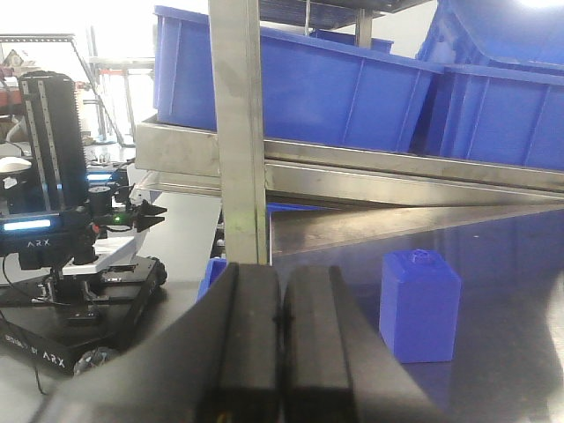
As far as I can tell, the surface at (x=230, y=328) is 0.084 metres from the camera.
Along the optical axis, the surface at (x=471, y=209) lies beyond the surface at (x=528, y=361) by 0.329 metres.
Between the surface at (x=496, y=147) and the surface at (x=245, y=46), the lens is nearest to the surface at (x=245, y=46).
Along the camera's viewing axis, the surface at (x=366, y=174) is 0.645 metres out.
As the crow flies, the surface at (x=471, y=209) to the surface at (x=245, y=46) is 0.404 metres.
